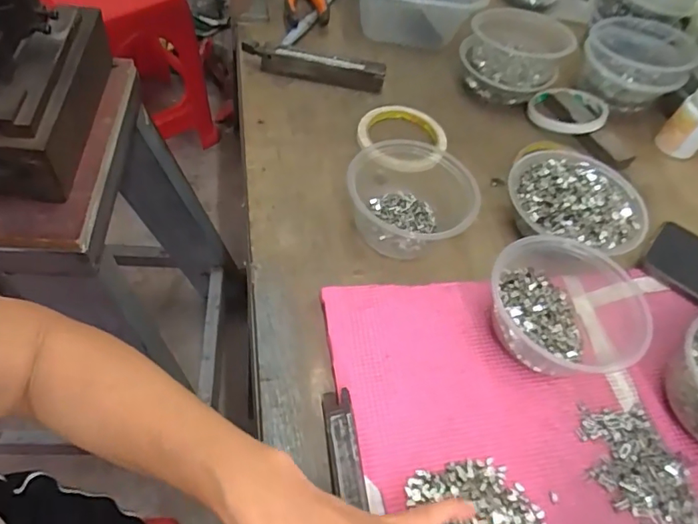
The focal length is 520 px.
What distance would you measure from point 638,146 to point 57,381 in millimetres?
638

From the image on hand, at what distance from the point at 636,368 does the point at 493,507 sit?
0.182 m

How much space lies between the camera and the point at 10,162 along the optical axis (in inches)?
17.80

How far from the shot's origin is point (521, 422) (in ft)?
1.349

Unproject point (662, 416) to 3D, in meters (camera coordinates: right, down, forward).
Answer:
(0.238, 0.117, 0.431)

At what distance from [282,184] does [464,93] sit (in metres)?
0.281

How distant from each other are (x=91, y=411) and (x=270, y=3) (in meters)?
0.644

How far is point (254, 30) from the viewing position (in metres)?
0.659

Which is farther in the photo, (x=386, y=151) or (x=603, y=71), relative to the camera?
(x=603, y=71)

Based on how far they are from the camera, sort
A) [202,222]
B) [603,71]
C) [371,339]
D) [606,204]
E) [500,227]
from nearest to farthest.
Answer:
[371,339]
[606,204]
[500,227]
[603,71]
[202,222]

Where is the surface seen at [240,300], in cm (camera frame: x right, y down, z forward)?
(-25.3, 8.7, 117.5)

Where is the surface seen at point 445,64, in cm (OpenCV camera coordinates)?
(12.1, -25.3, 66.3)

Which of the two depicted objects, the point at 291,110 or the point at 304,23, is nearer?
the point at 291,110

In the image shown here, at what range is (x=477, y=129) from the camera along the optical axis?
2.010 feet

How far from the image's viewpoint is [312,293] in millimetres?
452

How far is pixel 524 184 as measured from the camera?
1.635 feet

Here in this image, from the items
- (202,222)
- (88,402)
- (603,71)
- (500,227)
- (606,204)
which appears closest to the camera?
(88,402)

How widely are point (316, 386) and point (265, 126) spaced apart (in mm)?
298

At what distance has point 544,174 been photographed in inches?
19.67

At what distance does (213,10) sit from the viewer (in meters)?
1.470

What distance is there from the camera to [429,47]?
677 millimetres

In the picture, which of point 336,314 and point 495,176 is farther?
point 495,176

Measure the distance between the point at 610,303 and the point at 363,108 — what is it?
31.8 cm
